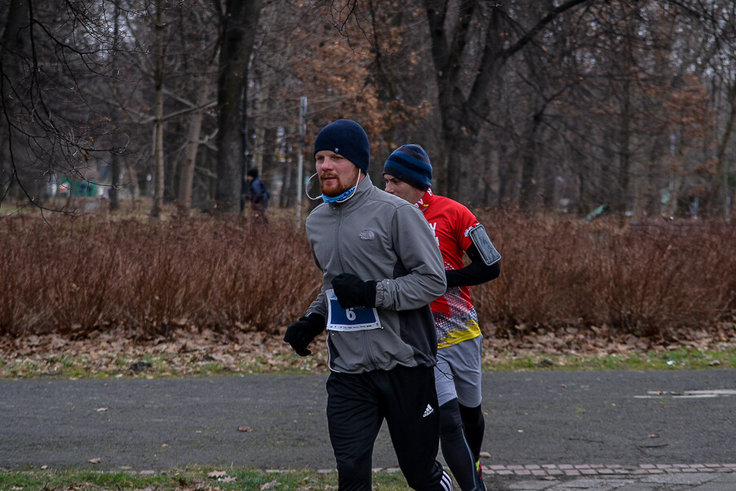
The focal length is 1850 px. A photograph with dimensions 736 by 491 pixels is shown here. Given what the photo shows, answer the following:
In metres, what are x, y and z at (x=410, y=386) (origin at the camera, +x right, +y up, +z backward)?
(0.17, -0.56, -7.41)

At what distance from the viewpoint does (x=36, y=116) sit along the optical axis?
39.9 feet

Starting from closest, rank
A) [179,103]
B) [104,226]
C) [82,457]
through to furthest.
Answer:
[82,457]
[104,226]
[179,103]

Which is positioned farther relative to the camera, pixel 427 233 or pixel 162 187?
pixel 162 187

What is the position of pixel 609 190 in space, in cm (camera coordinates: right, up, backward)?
(586, 134, -4497)

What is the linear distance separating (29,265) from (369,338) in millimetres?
15596

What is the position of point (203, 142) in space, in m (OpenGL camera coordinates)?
(-5.57, 3.49, -62.53)

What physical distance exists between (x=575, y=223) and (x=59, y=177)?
1650cm

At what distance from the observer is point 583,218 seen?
30.9 m

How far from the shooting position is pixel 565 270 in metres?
24.7

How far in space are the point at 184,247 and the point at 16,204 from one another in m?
6.19

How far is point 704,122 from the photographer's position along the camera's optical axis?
223 ft

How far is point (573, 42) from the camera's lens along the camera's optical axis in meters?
36.0

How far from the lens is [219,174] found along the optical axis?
41124mm

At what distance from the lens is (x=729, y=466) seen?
1219cm

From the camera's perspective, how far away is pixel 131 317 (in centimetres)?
2230

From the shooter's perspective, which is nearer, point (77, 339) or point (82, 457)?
point (82, 457)

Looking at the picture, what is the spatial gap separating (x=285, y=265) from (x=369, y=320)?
54.5ft

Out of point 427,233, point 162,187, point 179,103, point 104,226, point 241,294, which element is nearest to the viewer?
point 427,233

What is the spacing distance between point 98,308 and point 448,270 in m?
13.2

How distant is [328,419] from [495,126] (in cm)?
3419

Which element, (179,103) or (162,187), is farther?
(179,103)

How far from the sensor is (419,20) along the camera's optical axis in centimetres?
4797
